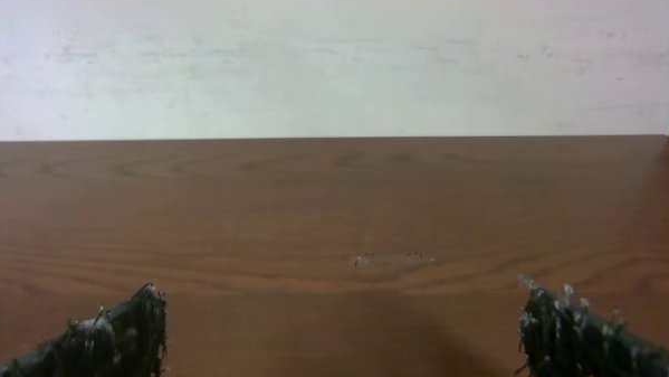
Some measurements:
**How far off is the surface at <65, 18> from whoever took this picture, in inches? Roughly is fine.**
roughly 21 in

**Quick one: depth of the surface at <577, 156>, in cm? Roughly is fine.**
roughly 55 cm

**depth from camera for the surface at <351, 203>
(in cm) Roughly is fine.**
roughly 45 cm

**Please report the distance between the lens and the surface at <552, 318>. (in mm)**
roughly 82 mm

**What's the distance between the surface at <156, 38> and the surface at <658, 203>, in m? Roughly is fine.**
roughly 0.71 m

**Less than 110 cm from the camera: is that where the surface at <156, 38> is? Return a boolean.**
true

